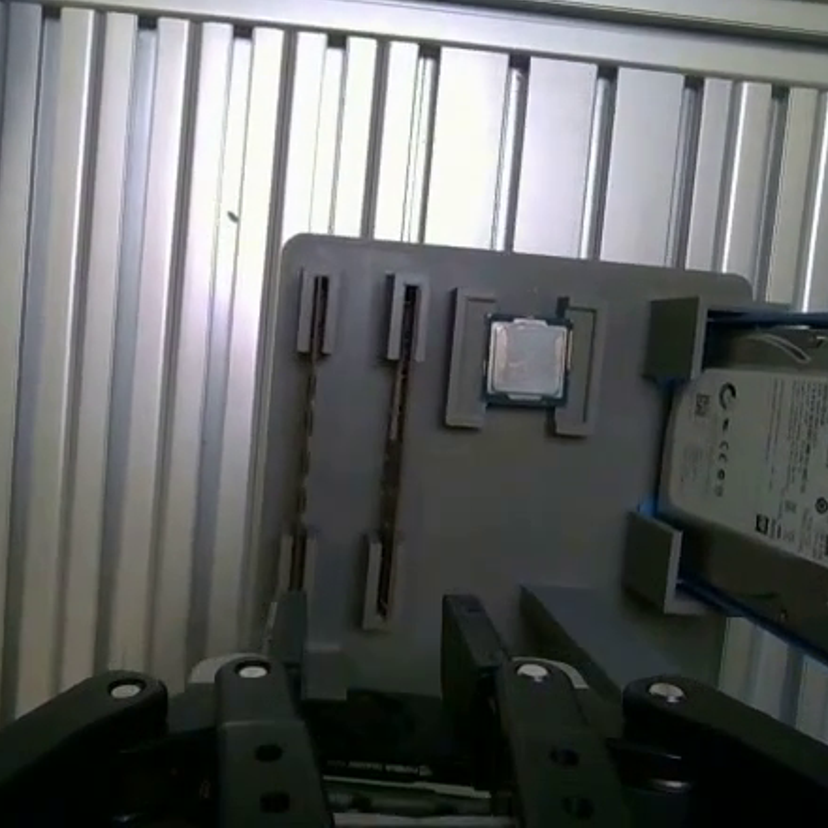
the processor chip at (527, 347) est. width: 33 millimetres.
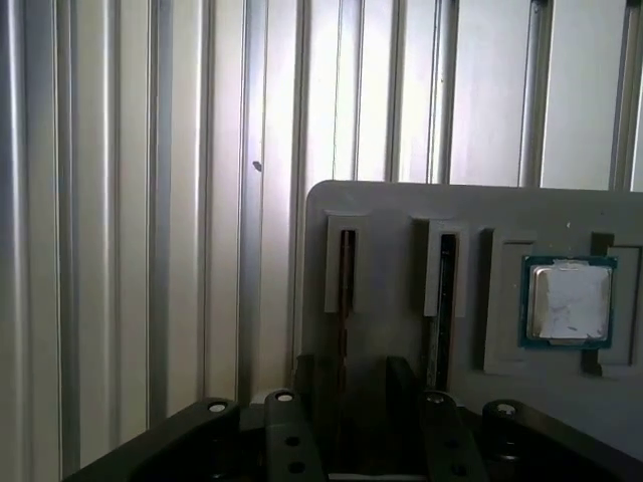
the square processor chip at (566, 295) est. width: 35 millimetres.
